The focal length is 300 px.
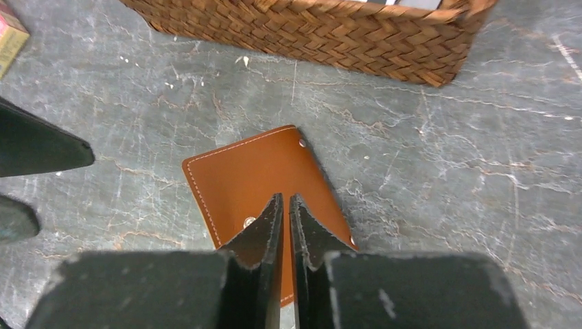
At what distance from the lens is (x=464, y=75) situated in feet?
0.612

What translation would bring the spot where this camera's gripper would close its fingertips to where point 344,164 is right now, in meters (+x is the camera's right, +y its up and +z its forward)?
(0.039, 0.017, 0.056)

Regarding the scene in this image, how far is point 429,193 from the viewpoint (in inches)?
7.38

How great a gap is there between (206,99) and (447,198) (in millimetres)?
192

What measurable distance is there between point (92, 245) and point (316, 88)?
243mm

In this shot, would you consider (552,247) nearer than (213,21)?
Yes

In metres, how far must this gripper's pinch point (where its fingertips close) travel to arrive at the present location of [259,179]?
0.049

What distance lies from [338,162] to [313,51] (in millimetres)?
75

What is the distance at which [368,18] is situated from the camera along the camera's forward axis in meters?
0.138

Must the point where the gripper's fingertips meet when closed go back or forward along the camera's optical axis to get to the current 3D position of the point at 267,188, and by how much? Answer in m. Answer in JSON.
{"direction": "forward", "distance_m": 0.044}

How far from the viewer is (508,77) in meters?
0.179

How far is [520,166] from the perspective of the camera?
0.174m

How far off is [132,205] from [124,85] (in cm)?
11.2

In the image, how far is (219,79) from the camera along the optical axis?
241 millimetres

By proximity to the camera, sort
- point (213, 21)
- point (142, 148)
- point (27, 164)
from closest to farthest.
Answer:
point (27, 164), point (213, 21), point (142, 148)

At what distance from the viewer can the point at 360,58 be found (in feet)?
0.593

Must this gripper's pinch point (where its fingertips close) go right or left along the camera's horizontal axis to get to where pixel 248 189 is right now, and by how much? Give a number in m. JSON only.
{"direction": "left", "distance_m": 0.025}

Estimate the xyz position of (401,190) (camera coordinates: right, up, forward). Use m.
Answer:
(0.073, -0.016, 0.193)

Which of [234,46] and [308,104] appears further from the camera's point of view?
[234,46]

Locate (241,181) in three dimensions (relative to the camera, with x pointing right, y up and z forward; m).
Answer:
(-0.031, -0.011, 0.194)

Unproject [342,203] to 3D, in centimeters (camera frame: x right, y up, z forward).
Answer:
(3.6, -2.6, 20.4)

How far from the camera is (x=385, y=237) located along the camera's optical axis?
7.62 inches

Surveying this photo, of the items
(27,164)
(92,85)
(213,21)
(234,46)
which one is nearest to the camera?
(27,164)

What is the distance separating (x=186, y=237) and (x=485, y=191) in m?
0.215

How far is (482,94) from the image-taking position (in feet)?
0.599

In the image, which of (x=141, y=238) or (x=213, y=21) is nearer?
(x=213, y=21)

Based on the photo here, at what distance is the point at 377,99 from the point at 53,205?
1.039 ft
